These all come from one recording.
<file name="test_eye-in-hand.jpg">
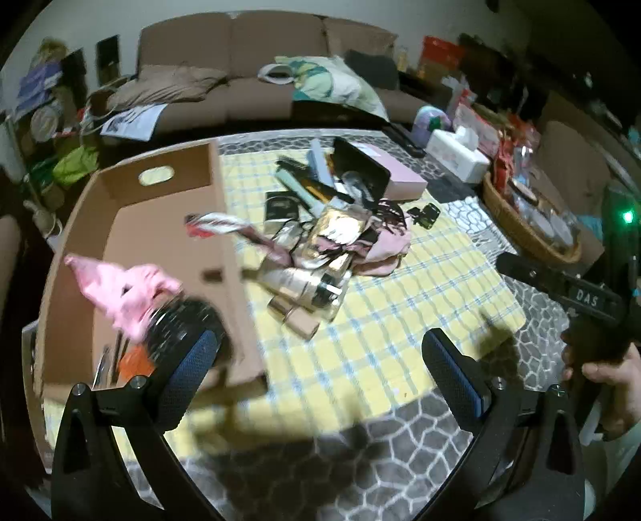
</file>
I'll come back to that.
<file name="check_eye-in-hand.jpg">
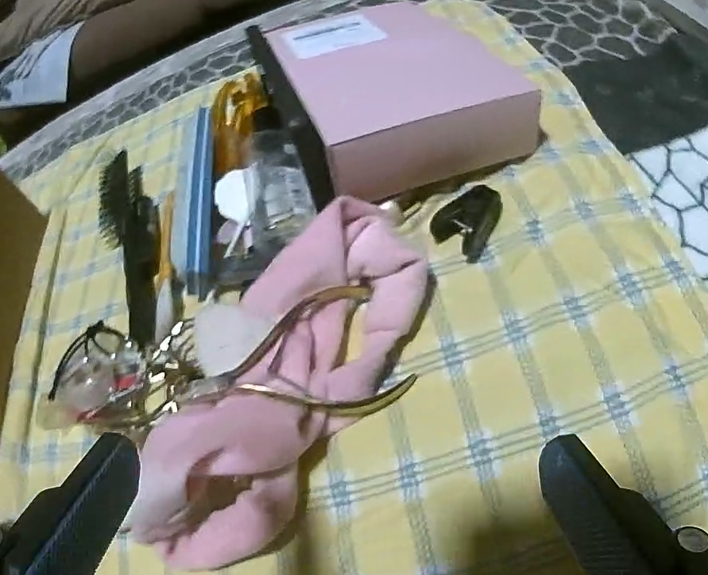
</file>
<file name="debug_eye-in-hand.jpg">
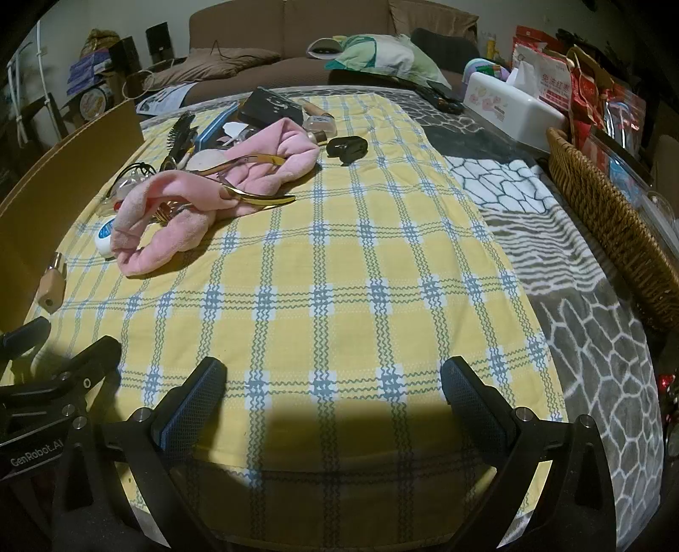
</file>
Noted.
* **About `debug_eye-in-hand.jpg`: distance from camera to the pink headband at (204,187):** 0.141 meters
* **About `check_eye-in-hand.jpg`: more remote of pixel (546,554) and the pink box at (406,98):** The pink box at (406,98)
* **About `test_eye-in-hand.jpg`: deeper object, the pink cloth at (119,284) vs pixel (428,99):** Pixel (428,99)
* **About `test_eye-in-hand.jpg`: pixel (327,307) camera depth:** 0.262 meters
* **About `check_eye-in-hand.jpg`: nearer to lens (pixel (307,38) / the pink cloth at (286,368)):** The pink cloth at (286,368)
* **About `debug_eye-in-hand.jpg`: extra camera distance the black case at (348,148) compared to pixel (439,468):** 0.126 meters
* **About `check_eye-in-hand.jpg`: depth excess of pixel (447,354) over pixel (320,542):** 0.030 meters
